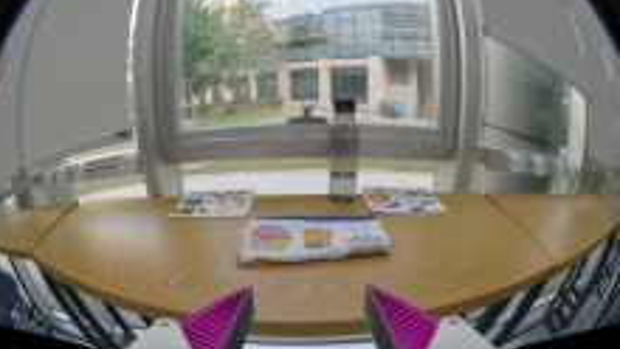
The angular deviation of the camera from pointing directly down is 70 degrees.
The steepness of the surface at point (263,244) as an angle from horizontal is 3 degrees.
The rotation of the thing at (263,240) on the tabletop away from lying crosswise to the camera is 5 degrees.
